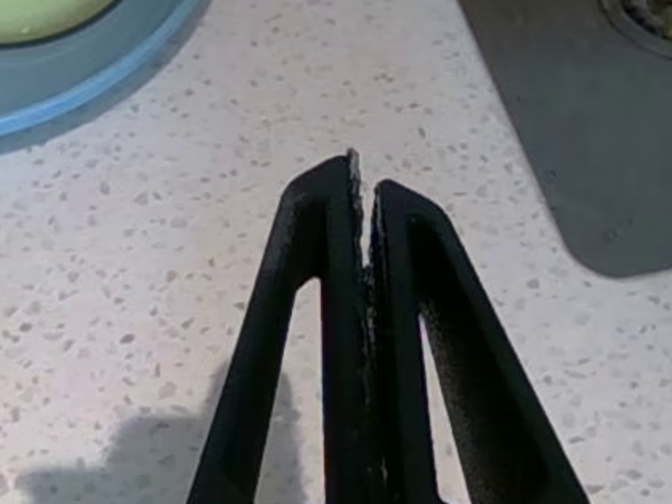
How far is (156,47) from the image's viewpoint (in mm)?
325

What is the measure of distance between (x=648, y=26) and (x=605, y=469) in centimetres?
47.4

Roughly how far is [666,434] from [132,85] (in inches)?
7.74

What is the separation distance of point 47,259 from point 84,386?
43mm

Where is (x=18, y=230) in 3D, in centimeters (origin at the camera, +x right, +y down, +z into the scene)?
(-9.7, -0.6, 31.5)

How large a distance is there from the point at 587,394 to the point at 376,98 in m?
0.12

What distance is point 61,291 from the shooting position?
0.31 meters

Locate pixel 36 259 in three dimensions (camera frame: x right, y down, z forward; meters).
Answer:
(-0.090, 0.002, 0.310)

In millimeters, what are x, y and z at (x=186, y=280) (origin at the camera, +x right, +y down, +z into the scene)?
(-44, 9, 312)

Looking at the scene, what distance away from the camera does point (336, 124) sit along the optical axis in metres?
0.35

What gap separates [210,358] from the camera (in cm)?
30.0

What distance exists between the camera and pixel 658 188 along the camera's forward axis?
25.22 inches

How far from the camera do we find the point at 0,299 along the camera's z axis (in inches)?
11.92

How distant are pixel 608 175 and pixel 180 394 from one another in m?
0.41

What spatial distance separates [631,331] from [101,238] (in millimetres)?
160

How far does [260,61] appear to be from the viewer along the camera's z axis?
35.7 centimetres

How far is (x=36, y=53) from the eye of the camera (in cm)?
34.1

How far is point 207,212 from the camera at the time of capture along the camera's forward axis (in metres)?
0.32
